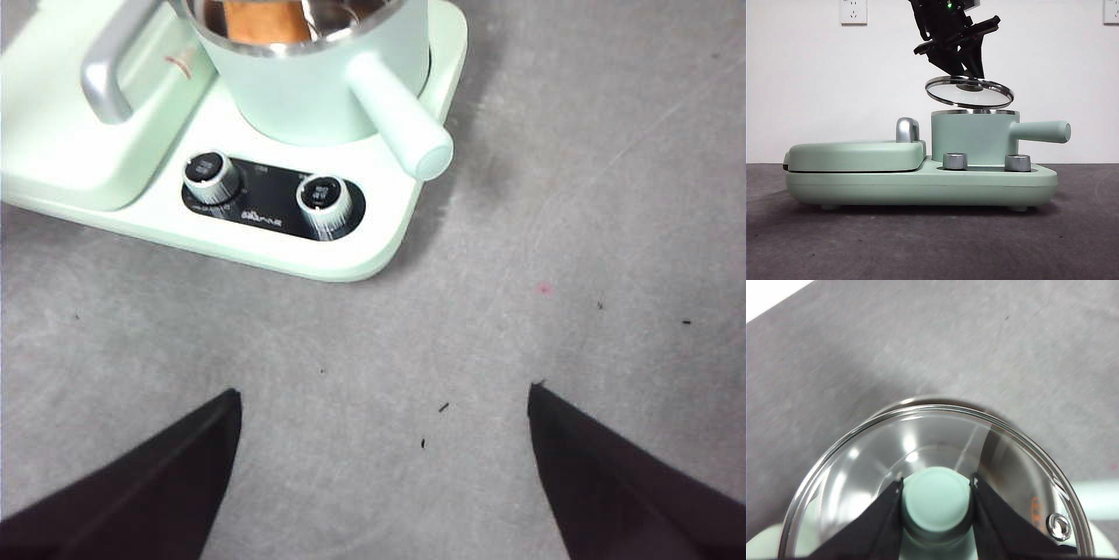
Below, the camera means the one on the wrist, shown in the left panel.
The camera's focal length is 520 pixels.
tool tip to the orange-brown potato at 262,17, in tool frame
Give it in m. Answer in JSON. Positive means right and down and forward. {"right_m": -0.074, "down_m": -0.104, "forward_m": 0.259}
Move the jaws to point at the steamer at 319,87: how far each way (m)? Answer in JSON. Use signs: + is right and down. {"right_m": -0.039, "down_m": -0.065}
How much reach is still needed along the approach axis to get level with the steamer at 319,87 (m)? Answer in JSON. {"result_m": 0.238}
